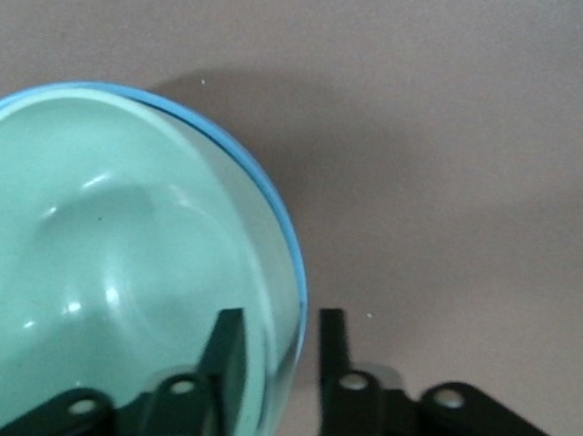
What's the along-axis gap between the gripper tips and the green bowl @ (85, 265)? 4.2 cm
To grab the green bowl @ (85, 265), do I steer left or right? left
